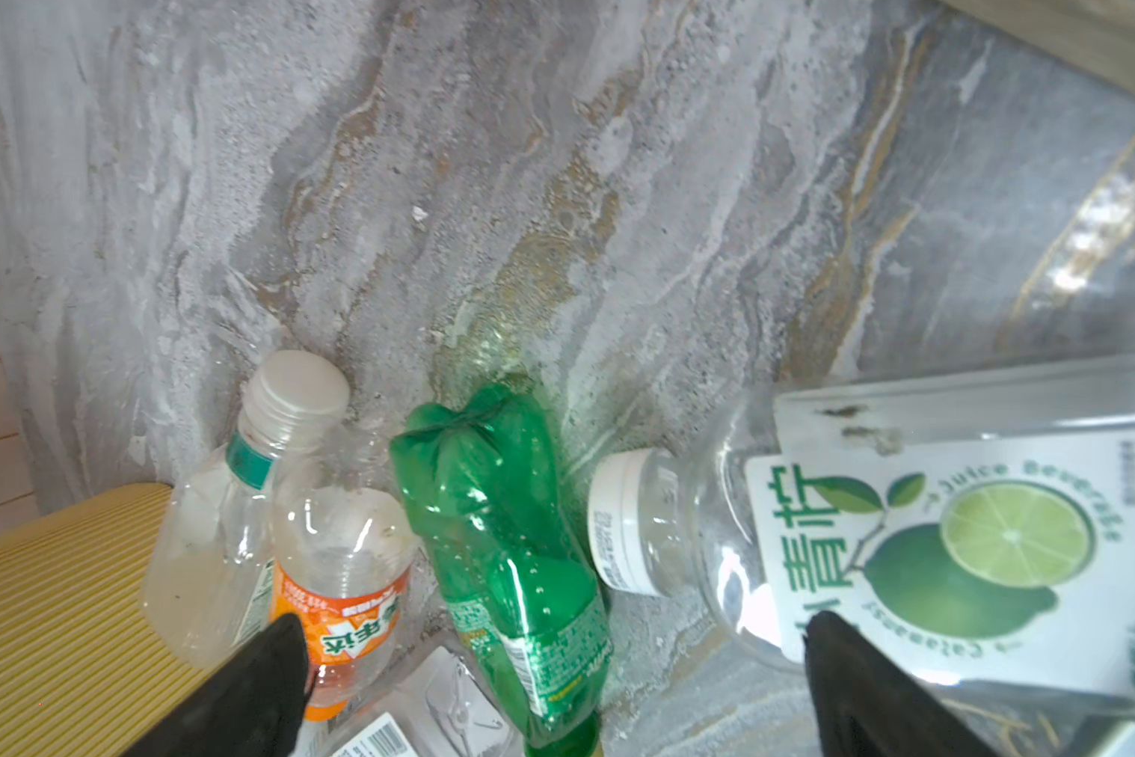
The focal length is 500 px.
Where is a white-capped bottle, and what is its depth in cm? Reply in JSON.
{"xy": [208, 582], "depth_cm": 23.8}
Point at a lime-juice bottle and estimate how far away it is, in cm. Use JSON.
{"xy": [477, 476], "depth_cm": 16.1}
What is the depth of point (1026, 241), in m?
0.118
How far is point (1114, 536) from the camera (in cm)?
9.6
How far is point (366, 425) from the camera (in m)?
0.245
